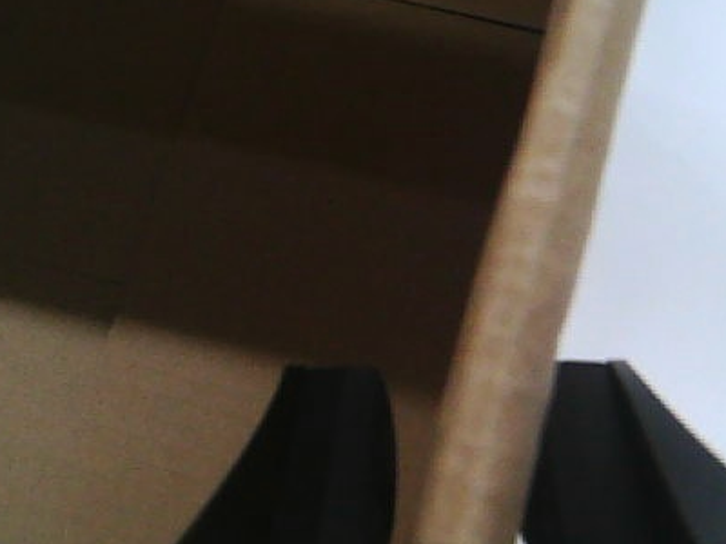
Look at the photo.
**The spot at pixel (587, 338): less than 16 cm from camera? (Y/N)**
N

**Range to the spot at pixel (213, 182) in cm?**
~35.7 cm

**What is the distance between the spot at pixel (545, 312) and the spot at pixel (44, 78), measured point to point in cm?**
~33.7 cm

